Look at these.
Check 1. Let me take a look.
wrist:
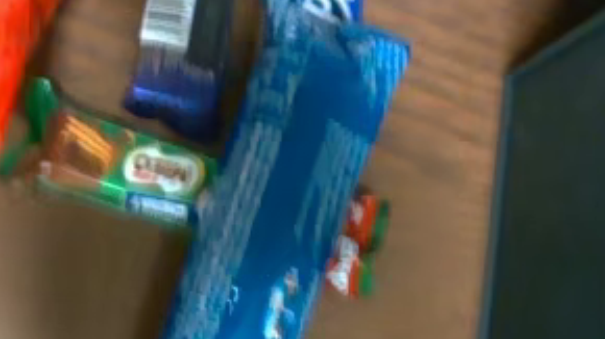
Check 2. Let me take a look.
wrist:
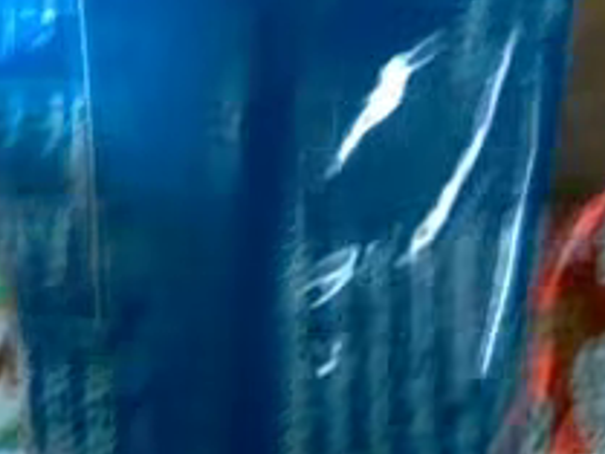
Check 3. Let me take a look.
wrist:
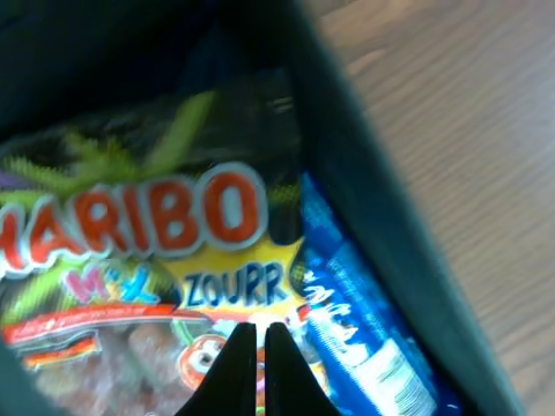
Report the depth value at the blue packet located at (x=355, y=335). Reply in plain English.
The depth is 5.4 inches.
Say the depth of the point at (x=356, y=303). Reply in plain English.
That's 5.4 inches.
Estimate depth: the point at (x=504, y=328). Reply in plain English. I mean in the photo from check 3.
The point at (x=504, y=328) sits about 7.7 inches away.
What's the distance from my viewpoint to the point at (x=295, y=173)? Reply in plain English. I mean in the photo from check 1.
8.2 inches from the camera.
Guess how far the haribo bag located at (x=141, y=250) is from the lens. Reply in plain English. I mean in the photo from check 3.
Roughly 4.6 inches.
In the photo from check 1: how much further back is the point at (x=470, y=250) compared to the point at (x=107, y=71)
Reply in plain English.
Close to 1.6 inches.
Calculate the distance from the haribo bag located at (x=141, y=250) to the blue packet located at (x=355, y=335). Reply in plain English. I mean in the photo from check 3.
Just about 3.2 inches.
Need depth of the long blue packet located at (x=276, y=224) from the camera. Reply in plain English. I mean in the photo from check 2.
Its depth is about 2.4 inches.
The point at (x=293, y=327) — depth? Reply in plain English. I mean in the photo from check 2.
2.4 inches.
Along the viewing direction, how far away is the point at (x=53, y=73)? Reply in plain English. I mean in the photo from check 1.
It's 9.7 inches away.
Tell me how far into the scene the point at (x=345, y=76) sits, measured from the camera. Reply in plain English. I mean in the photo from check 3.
Its depth is about 6.1 inches.
